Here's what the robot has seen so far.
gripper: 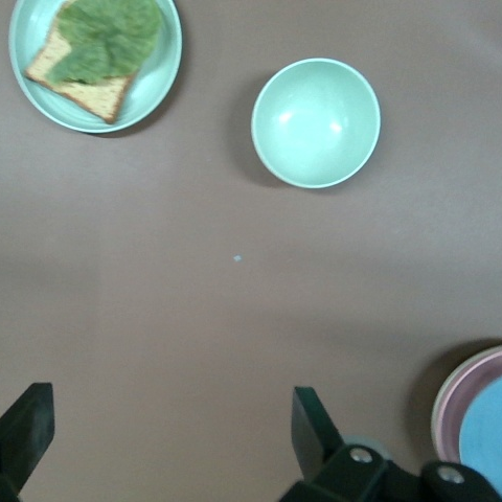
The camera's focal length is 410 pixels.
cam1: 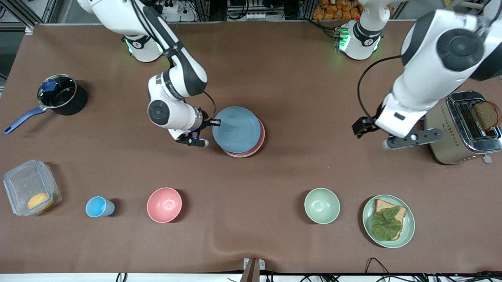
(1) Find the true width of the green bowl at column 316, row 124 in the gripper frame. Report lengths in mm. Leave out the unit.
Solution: 138
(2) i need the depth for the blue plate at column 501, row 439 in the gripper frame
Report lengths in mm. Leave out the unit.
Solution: 477
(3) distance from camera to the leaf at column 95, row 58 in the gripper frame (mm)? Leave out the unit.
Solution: 451
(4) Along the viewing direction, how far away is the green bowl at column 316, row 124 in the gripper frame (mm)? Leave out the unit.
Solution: 474
